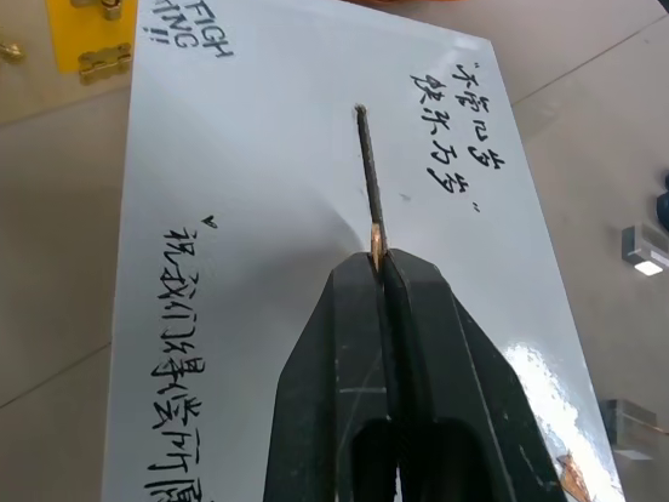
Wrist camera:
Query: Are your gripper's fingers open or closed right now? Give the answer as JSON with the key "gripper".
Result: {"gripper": "closed"}
Query: Which of the two, the point at 219,133 or the point at 228,374, is further from the camera?
Result: the point at 219,133
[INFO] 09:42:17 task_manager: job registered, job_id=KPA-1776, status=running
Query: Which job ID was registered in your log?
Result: The registered job ID is KPA-1776.
Query: Tell me: the point at 595,435 or the point at 222,286, which is nearer the camera?
Result: the point at 222,286
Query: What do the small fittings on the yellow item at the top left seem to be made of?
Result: Brass-coloured metal
Query: how far is the point at 228,374 from the gold coin @ 375,239 in real life
Report lengths in cm. Roughly is fine.
Result: 5 centimetres
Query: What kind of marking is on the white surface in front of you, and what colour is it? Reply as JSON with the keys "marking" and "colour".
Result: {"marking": "handwriting", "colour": "black"}
